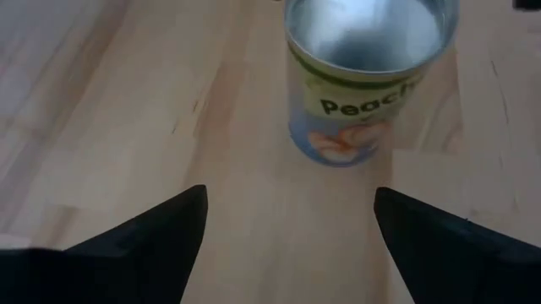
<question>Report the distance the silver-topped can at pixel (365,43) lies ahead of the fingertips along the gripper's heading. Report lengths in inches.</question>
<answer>0.9 inches forward.</answer>
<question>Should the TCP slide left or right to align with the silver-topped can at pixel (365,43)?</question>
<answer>Right, that's it.</answer>
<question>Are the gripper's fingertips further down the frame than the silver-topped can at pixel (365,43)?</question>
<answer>Yes.</answer>
